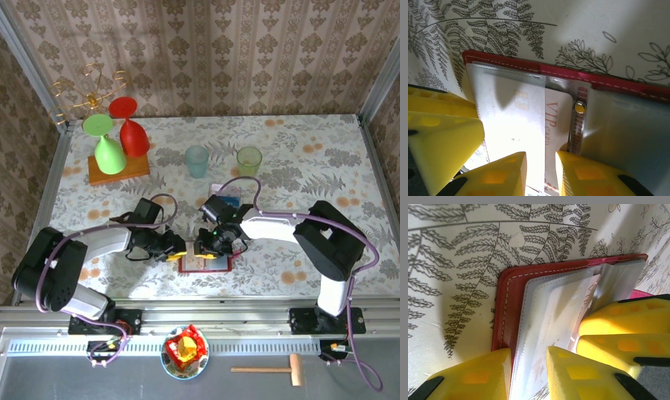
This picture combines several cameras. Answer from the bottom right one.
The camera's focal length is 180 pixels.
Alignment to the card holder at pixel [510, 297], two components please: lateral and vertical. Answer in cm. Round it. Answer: Left by 1cm; up by 4cm
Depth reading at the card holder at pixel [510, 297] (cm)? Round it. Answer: Approximately 8cm
